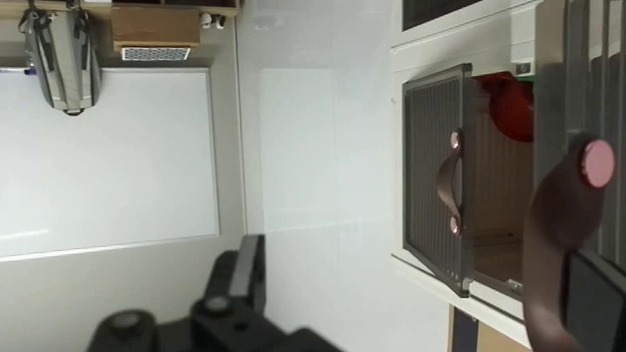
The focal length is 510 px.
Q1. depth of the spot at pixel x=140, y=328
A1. 0.102m from the camera.

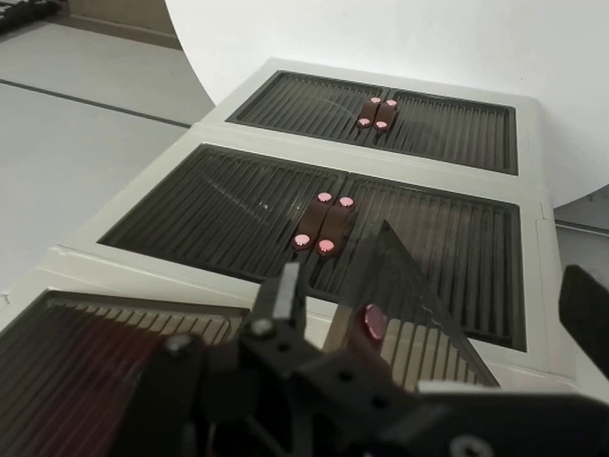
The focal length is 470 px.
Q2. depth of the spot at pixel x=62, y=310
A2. 0.396m from the camera.

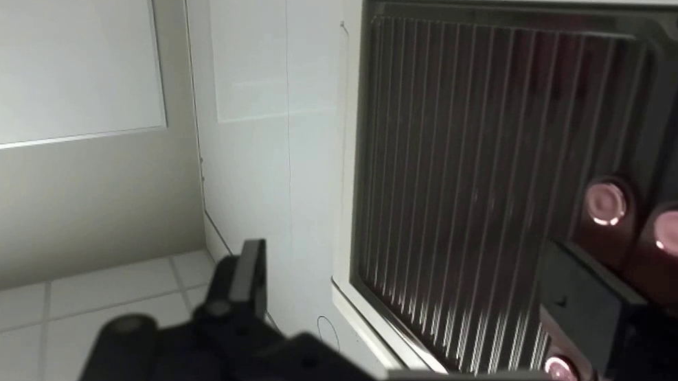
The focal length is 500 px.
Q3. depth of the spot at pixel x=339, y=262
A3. 0.396m from the camera.

